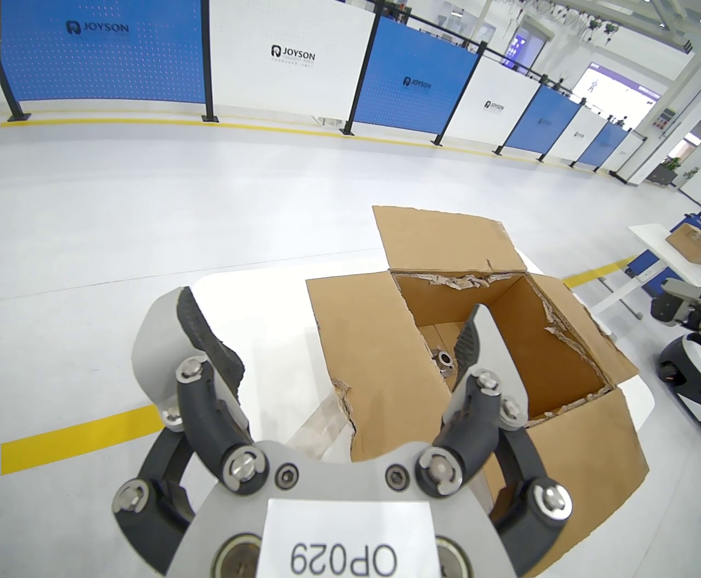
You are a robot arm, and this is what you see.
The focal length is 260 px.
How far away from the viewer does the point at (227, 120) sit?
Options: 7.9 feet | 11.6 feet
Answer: 7.9 feet
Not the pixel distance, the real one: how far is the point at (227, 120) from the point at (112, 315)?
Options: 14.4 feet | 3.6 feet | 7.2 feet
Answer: 7.2 feet
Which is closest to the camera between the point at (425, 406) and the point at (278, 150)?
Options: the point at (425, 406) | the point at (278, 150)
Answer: the point at (425, 406)
